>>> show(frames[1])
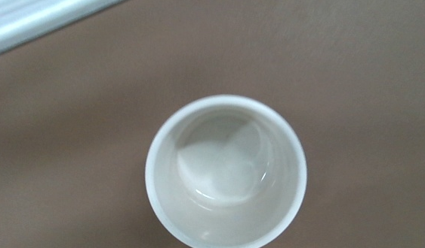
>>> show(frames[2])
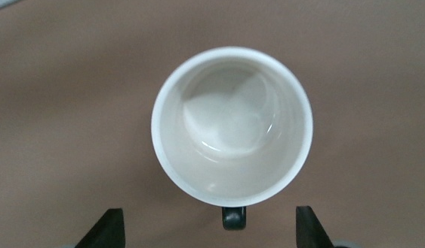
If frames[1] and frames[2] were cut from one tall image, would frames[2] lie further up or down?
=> Down.
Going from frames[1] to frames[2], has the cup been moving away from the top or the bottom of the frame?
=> The bottom.
